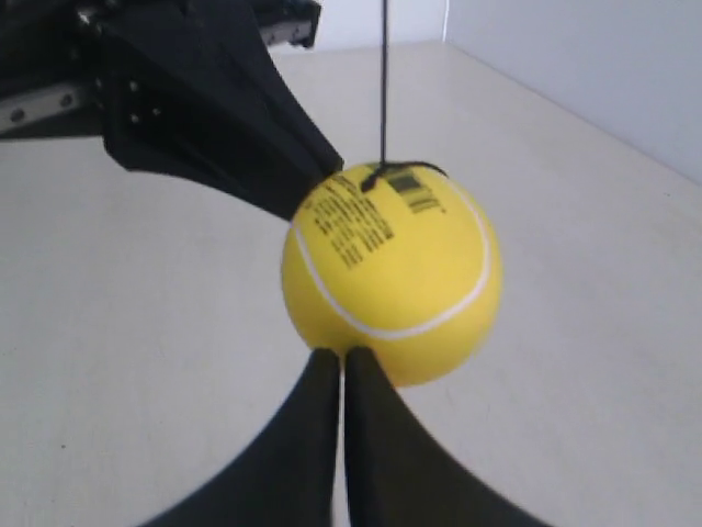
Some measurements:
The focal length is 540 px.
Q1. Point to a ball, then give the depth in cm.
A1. column 395, row 286, 11.2 cm

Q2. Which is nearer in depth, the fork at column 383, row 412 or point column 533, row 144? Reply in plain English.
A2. I can't find the fork in this picture.

